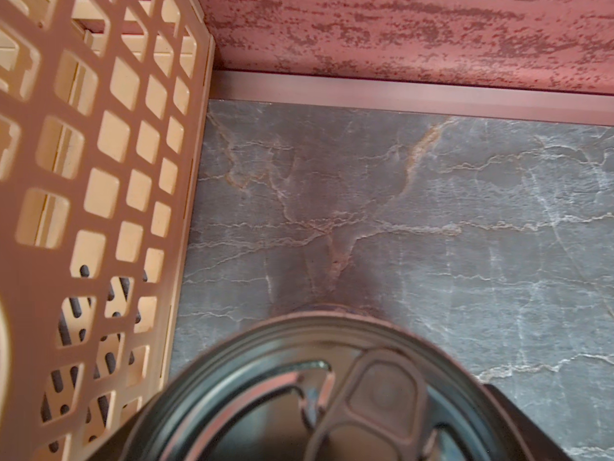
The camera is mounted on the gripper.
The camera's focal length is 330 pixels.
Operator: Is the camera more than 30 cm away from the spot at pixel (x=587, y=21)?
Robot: No.
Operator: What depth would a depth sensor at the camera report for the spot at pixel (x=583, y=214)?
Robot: 17.3 cm.
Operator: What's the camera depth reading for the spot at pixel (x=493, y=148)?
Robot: 18.3 cm.
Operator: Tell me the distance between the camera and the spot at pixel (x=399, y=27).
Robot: 17.7 cm.
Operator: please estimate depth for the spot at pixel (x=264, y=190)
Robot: 19.1 cm.
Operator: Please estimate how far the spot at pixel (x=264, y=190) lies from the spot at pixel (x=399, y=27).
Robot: 11.5 cm.
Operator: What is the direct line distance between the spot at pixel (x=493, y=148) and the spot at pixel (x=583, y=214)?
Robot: 5.9 cm.
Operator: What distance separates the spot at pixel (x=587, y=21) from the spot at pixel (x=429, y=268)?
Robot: 14.5 cm.
